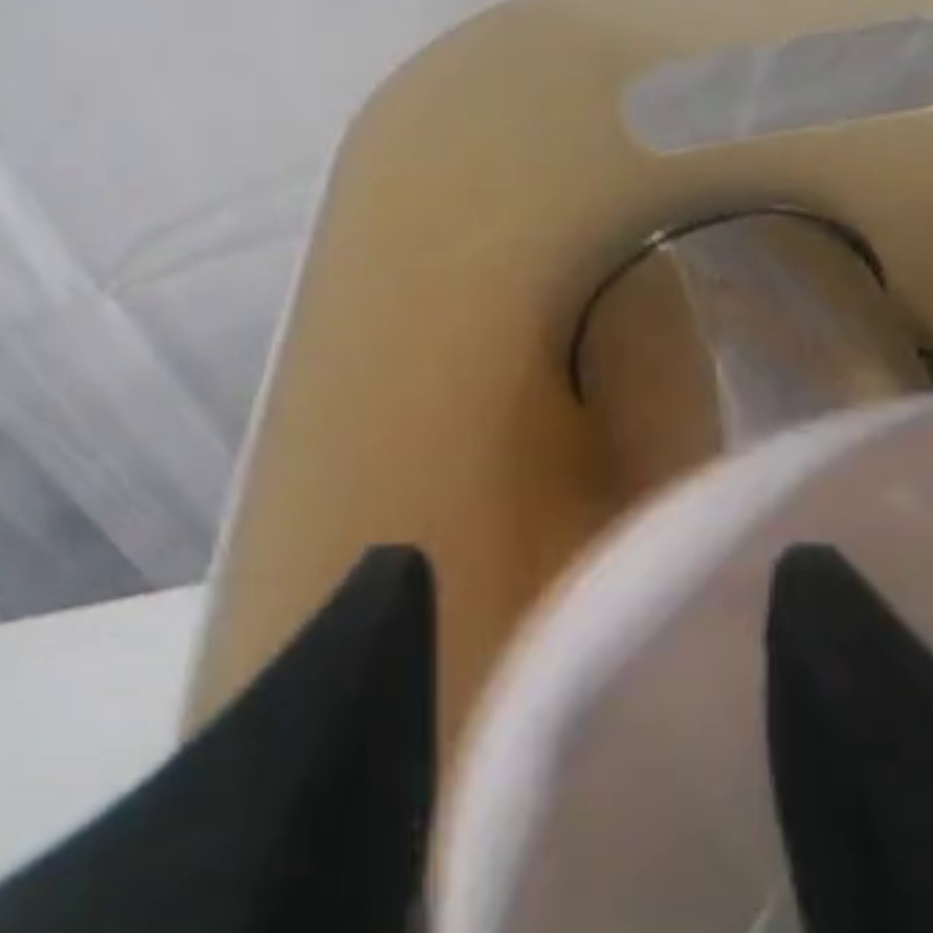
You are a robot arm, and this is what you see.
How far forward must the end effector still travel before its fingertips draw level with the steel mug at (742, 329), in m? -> 0.190 metres more.
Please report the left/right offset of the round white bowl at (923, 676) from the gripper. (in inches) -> 0.8 inches to the right to line up with the round white bowl at (923, 676).
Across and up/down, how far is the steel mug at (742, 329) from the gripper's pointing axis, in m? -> Aligning the claw with the steel mug at (742, 329) in the end effector's frame takes 0.035 metres to the right and 0.049 metres down.
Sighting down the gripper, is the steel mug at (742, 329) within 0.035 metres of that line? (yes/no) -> no
